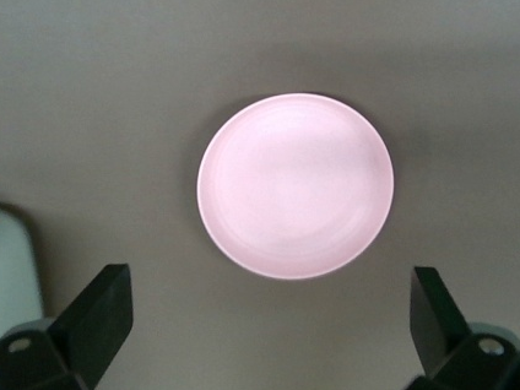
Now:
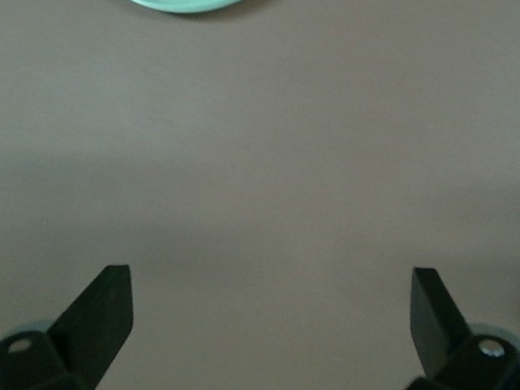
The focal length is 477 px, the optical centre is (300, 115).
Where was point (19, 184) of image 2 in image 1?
[236, 103]
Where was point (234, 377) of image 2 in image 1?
[419, 218]
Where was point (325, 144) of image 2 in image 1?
[478, 48]
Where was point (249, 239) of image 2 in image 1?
[426, 123]
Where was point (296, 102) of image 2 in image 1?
[457, 18]
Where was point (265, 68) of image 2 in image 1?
out of view
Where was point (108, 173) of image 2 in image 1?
[313, 86]
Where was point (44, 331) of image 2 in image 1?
on the gripper
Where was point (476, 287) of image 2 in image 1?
out of view
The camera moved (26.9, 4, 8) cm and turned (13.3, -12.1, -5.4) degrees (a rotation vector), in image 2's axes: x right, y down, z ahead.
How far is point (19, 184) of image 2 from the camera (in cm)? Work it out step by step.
Same point in image 1: (236, 103)
Lens distortion: small
Without the rotation = (236, 103) rotated by (-13.3, 12.1, 5.4) degrees = (333, 214)
Shift in x = 333 - 19 = 314 px
Pixels from centre = 333 - 300 = 33 px
Depth = (focal length · move right - pixels from centre · move ahead) / shift = (477 · 26.9 - 33 · 8) / 314 = (12831.3 - 264) / 314 = 12567.3 / 314 = 40.0 cm
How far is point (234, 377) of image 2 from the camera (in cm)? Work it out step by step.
Same point in image 1: (419, 218)
Lens distortion: small
Without the rotation = (419, 218) rotated by (-13.3, 12.1, 5.4) degrees = (533, 376)
Shift in x = 533 - 234 = 299 px
Pixels from centre = 533 - 300 = 233 px
Depth = (focal length · move right - pixels from centre · move ahead) / shift = (477 · 26.9 - 233 · 8) / 299 = (12831.3 - 1864) / 299 = 10967.3 / 299 = 36.7 cm
